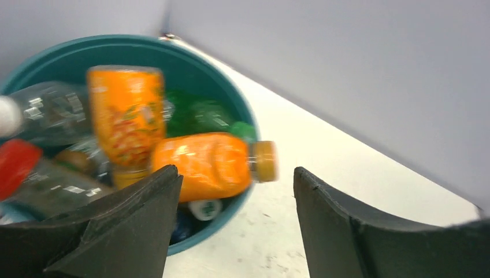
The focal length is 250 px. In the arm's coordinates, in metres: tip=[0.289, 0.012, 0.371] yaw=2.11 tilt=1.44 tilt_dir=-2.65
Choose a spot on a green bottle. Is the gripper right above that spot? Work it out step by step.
Green bottle: pixel (196, 114)
Where the gripper would land: (193, 219)
Gap right in the picture ≈ -0.012 m
Gap up in the picture ≈ 0.118 m
Picture right, in the arm's axes = (cos(yaw), sin(yaw)) = (cos(2.11), sin(2.11)) = (-0.513, 0.858)
Picture up, in the arm's axes = (-sin(yaw), cos(yaw)) = (-0.858, -0.513)
Move = gap right * picture right + gap up * picture up = -0.012 * (-0.513, 0.858) + 0.118 * (-0.858, -0.513) = (-0.095, -0.071) m
New position = tip + move = (0.289, 0.012) + (-0.095, -0.071) = (0.194, -0.059) m
Length of the move = sqrt((-0.095)^2 + (-0.071)^2) = 0.119 m
Lined up (within 0.02 m)? 0.119 >= 0.02, so no
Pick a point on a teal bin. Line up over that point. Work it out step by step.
Teal bin: pixel (62, 63)
Where the gripper would land: (193, 219)
Gap right in the picture ≈ -0.153 m
Gap up in the picture ≈ 0.128 m
Picture right, in the arm's axes = (cos(yaw), sin(yaw)) = (cos(2.11), sin(2.11)) = (-0.513, 0.858)
Picture up, in the arm's axes = (-sin(yaw), cos(yaw)) = (-0.858, -0.513)
Move = gap right * picture right + gap up * picture up = -0.153 * (-0.513, 0.858) + 0.128 * (-0.858, -0.513) = (-0.031, -0.197) m
New position = tip + move = (0.289, 0.012) + (-0.031, -0.197) = (0.258, -0.185) m
Length of the move = sqrt((-0.031)^2 + (-0.197)^2) = 0.199 m
Already lined up (within 0.02 m)? 0.199 >= 0.02, so no
